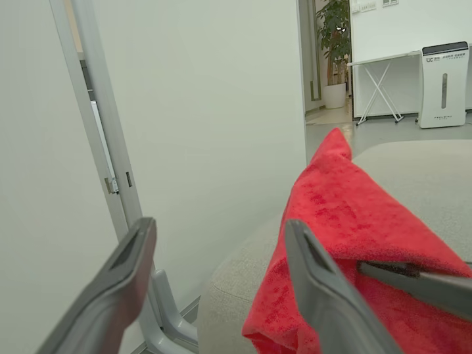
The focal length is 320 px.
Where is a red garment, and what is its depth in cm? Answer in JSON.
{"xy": [365, 229], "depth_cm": 15.4}
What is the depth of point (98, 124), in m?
0.641
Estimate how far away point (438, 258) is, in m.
0.135
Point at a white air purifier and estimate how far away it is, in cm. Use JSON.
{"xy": [444, 58], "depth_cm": 243.3}
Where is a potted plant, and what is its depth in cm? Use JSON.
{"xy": [339, 15], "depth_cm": 382.5}
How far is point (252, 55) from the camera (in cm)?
100.8
